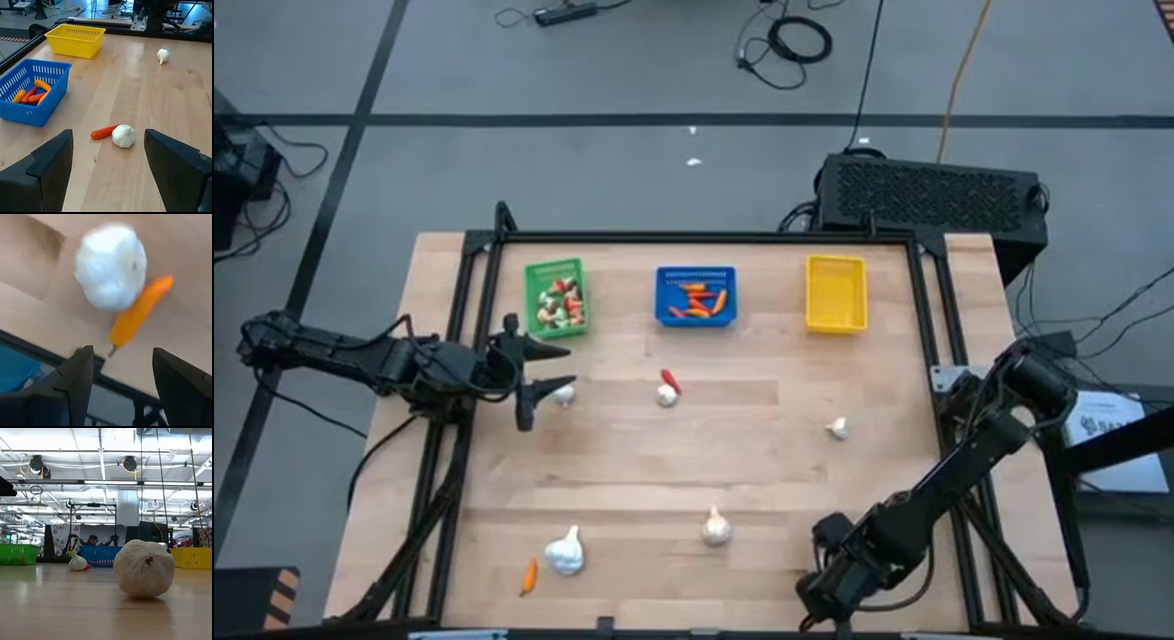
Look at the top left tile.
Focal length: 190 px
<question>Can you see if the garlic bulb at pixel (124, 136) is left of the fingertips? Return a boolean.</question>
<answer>False</answer>
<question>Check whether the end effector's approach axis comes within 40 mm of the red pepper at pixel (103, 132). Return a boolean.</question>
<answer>False</answer>
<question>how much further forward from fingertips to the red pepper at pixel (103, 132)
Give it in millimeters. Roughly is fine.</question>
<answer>Approximately 188 mm</answer>
